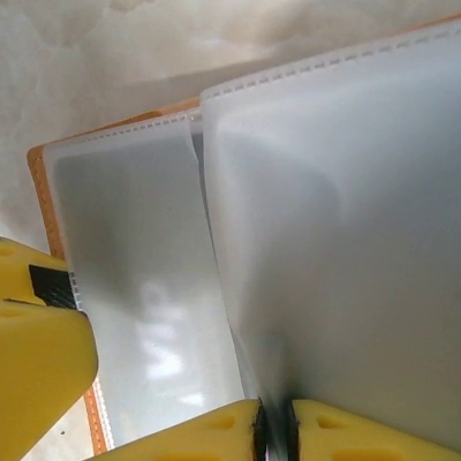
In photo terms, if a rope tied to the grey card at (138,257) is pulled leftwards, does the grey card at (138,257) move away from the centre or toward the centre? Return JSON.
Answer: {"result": "away from the centre"}
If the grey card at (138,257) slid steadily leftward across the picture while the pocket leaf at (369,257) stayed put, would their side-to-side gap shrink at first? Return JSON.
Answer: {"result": "no"}
